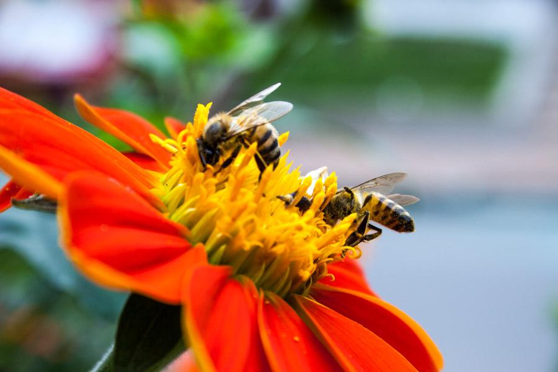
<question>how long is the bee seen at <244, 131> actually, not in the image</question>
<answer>I'd guess 1.3 cm.</answer>
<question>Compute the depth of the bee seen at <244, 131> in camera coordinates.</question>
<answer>About 12.4 cm from the camera.</answer>
